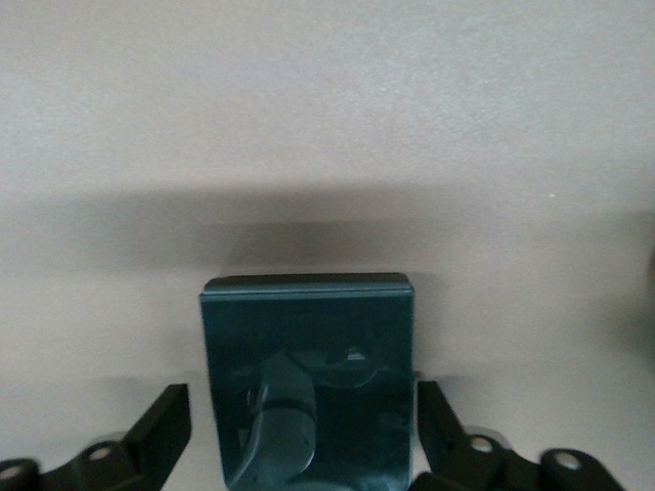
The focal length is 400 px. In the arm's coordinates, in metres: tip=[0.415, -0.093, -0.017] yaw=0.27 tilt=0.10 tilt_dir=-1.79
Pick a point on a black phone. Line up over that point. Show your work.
Black phone: at (311, 374)
Spot straight below the gripper: (303, 391)
Offset right in the image ≈ 0.006 m
Offset up in the image ≈ 0.023 m
Image right, in the arm's axes = (cos(yaw), sin(yaw)) = (cos(0.27), sin(0.27)) = (0.964, 0.267)
Image up, in the arm's axes = (-sin(yaw), cos(yaw)) = (-0.267, 0.964)
Move = offset right × image right + offset up × image up = 0.006 × (0.964, 0.267) + 0.023 × (-0.267, 0.964) = (0.000, 0.024) m
New position = tip + move = (0.415, -0.093) + (0.000, 0.024) = (0.415, -0.069) m
Distance to move = √(0.000² + 0.024²) = 0.024 m
Already lined up (within 0.02 m)? 0.024 ≥ 0.02, so no
